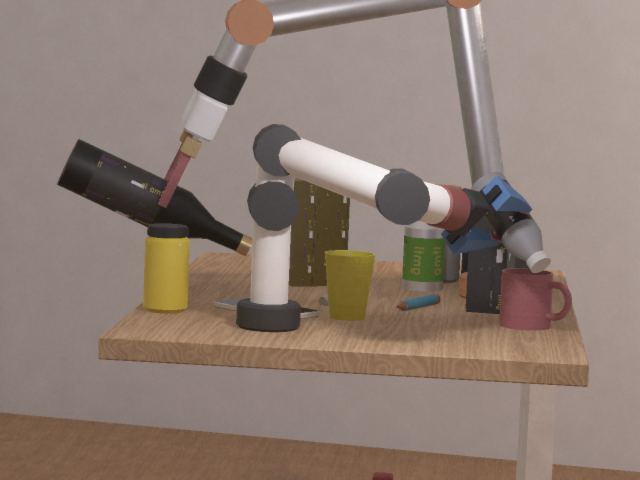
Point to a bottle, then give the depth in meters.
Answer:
(142,196), 2.985 meters

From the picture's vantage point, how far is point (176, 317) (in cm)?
277.4

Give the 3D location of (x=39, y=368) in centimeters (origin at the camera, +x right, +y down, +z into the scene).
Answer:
(-91.1, 41.7, 655.1)

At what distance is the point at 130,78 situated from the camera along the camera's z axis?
6377mm

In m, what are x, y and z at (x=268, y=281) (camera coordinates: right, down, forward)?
(-0.069, 0.055, 2.688)

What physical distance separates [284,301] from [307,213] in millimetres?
439

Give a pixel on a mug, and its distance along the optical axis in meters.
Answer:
[530, 299], 2.786 meters

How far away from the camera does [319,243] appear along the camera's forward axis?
3.137 meters

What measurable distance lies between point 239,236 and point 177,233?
0.256 m

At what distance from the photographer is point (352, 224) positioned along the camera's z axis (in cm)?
625.3

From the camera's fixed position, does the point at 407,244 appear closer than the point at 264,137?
No

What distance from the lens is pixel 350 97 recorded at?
6.214 metres

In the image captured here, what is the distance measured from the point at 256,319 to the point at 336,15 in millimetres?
543

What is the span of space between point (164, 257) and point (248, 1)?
1.365 ft

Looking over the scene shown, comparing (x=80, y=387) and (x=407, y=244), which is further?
(x=80, y=387)

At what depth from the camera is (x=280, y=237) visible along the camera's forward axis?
2685mm

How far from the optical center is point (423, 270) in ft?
10.276

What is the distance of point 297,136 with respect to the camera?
265.8 centimetres

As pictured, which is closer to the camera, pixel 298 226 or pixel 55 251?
pixel 298 226
